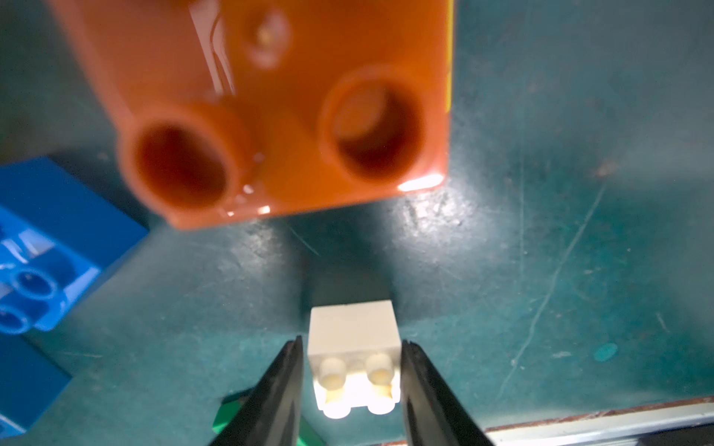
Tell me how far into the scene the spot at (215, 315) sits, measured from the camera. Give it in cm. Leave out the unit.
9.5

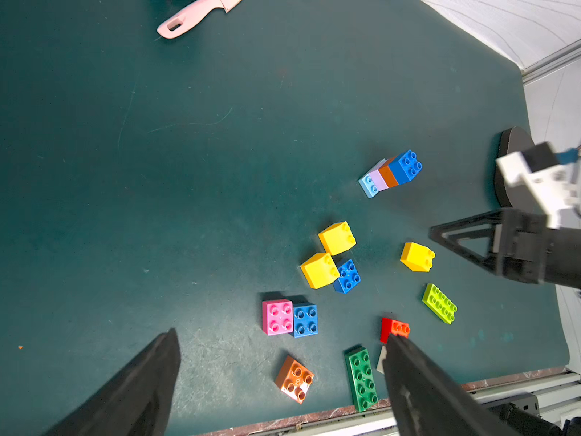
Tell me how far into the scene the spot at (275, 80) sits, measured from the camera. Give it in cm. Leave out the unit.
33.2

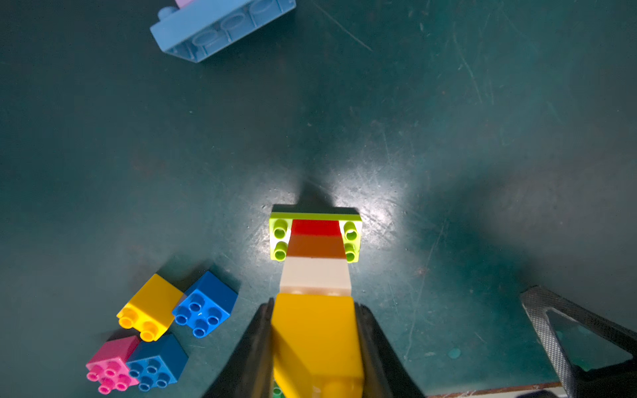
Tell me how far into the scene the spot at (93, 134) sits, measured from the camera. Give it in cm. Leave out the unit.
14.0

